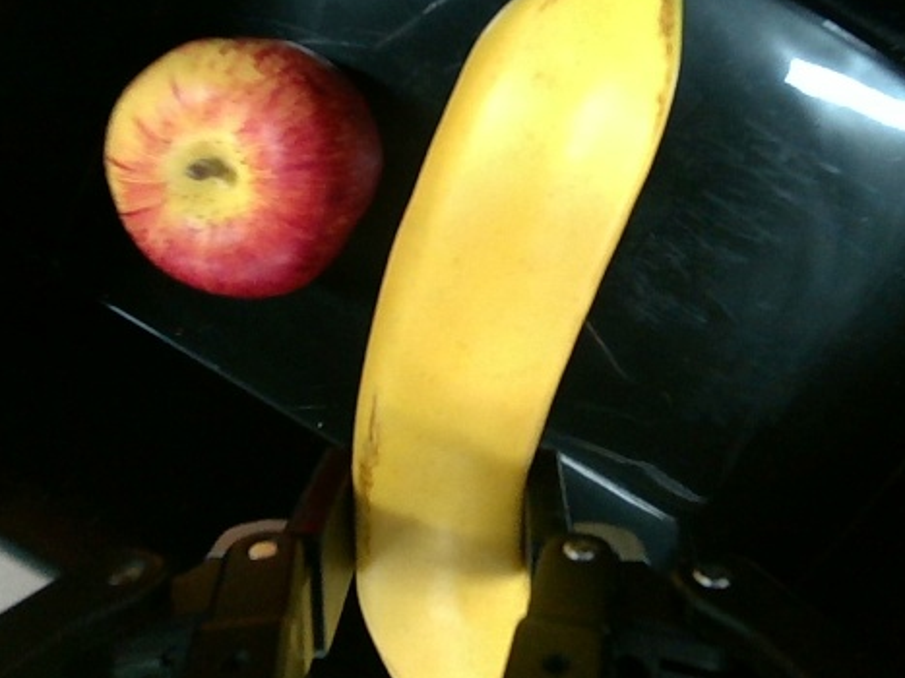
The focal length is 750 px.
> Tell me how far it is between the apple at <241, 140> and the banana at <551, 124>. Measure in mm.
109
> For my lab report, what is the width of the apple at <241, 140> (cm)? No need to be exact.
7
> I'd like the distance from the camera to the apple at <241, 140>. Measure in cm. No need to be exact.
19
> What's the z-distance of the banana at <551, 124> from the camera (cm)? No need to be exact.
11
